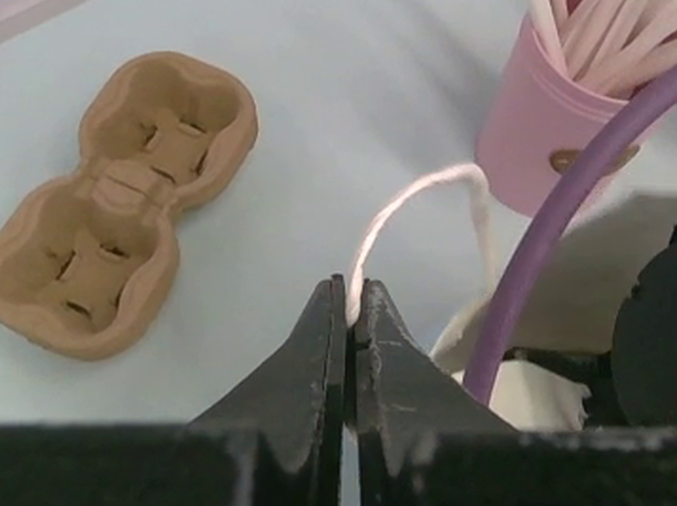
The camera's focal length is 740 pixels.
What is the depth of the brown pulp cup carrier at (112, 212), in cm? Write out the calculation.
Actual size ≈ 21.2 cm
Edge pixels: (35, 341), (202, 63)
Size in the image = √((202 - 35)² + (341 - 63)²) = 324 px
Depth = focal length × actual size / size in the image = 740 × 21.2 / 324 = 48.4 cm
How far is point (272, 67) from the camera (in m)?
0.594
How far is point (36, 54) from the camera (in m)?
0.588
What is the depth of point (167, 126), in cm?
53.7
